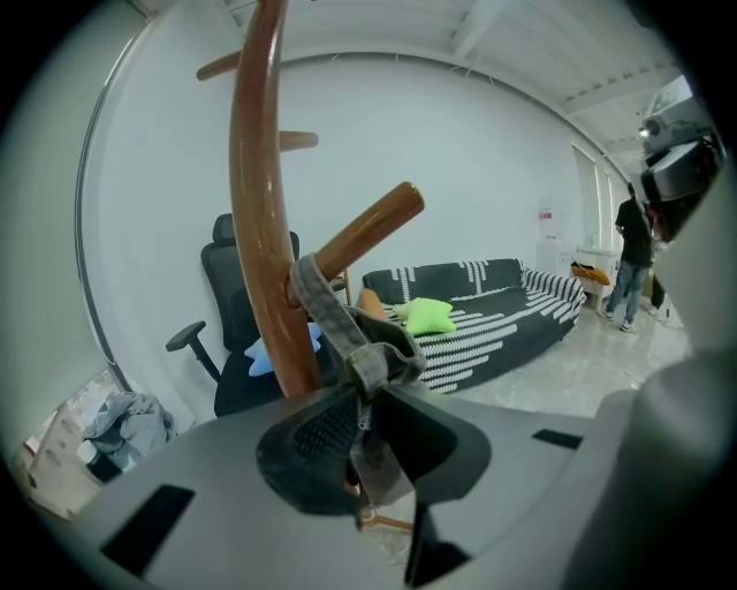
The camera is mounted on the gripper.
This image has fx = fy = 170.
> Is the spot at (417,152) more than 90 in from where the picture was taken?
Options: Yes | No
No
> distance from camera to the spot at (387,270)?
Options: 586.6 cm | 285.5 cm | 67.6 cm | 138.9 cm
138.9 cm
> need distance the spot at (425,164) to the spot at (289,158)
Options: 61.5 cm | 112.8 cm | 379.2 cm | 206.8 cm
112.8 cm
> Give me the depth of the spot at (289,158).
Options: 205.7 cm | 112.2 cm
112.2 cm
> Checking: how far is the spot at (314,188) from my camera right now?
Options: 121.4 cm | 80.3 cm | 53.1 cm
121.4 cm
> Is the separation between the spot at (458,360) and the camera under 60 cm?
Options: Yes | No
No
